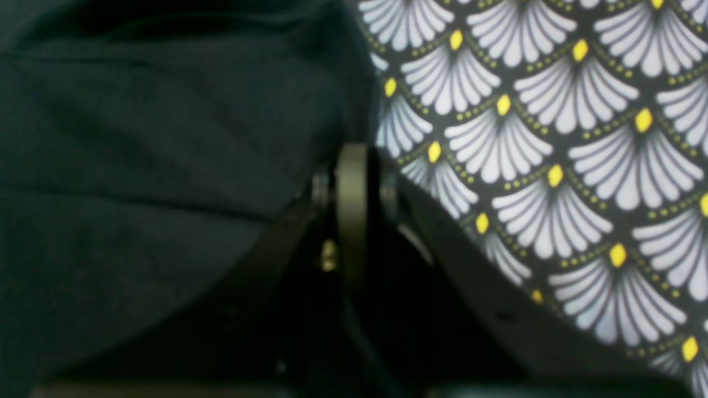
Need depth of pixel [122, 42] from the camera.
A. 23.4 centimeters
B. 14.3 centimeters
B.
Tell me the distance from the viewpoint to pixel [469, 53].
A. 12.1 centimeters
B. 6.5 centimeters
A.
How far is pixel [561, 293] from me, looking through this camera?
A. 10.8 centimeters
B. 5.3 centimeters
A.
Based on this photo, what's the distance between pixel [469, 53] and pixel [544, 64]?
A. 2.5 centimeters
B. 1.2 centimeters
A.
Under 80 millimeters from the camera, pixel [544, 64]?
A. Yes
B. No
B.
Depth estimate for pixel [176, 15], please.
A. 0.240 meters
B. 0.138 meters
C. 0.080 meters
B.
